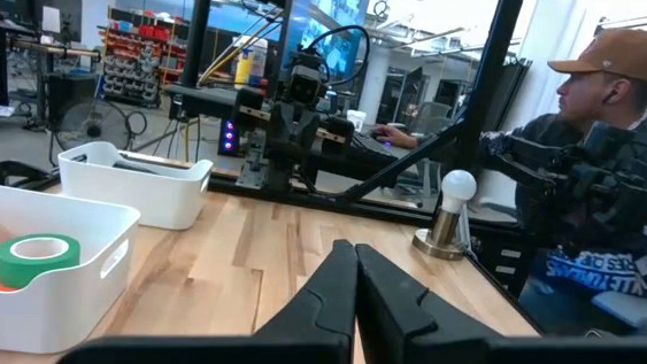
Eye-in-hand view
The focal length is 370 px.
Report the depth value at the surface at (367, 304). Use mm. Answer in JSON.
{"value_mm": 84}
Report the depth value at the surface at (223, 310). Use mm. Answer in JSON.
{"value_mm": 372}
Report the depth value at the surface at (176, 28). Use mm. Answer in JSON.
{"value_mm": 3770}
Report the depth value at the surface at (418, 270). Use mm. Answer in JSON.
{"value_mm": 549}
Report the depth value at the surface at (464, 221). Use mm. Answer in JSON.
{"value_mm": 644}
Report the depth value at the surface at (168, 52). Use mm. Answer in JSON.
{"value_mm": 3763}
